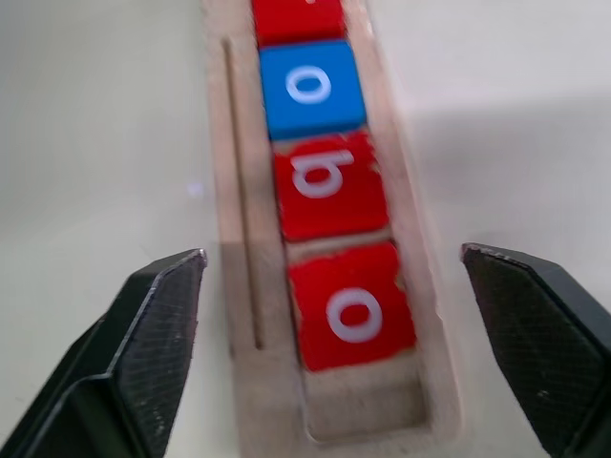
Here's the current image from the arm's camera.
[request] The spot at (262, 277) further away than the spot at (381, 54)? Write 1 for yes and 0 for no.
[reply] 0
[request] How far from the camera would you say the spot at (263, 162) is? No need to be exact. Spell it out.
[reply] One hundred twenty-two millimetres
[request] Say the depth of the spot at (195, 228). No need to be exact. Spell it out.
[reply] One hundred twenty-three millimetres
[request] What's the camera depth reading for the spot at (519, 295)? No need to be exact. Spell it out.
[reply] Seventy-six millimetres
